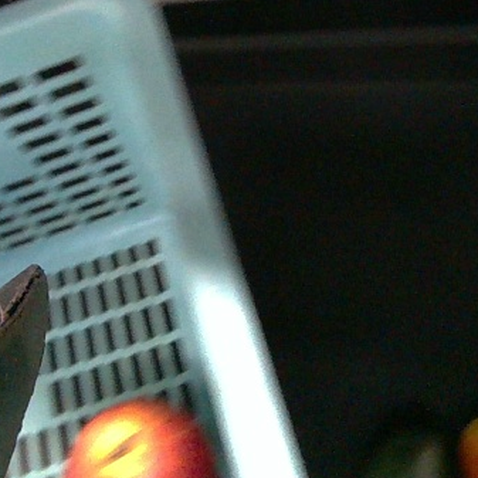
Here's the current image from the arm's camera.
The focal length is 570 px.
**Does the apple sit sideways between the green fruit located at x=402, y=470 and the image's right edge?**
No.

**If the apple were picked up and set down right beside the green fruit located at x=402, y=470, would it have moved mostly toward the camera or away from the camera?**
Away from the camera.

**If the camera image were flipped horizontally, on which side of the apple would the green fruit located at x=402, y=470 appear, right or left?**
Left.

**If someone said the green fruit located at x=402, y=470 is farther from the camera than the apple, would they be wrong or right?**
Right.

